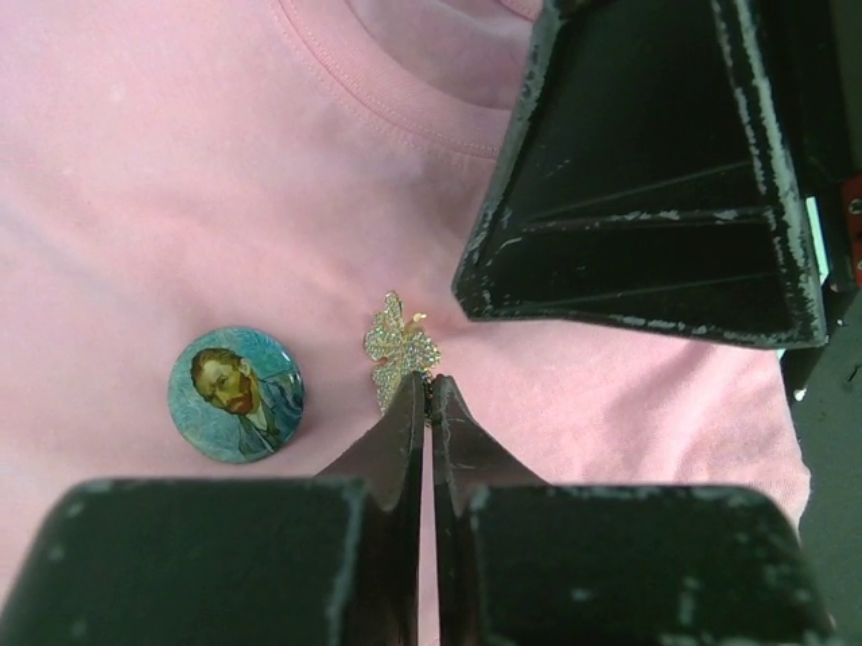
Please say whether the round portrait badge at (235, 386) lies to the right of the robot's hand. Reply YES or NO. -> NO.
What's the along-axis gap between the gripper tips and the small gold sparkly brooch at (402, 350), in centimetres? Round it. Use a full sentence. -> In the gripper's forward direction, the gap from the tips to the small gold sparkly brooch at (402, 350) measures 2 cm.
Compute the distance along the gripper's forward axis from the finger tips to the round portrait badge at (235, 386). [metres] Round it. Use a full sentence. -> The gripper's remaining advance to be level with the round portrait badge at (235, 386) is 0.01 m.
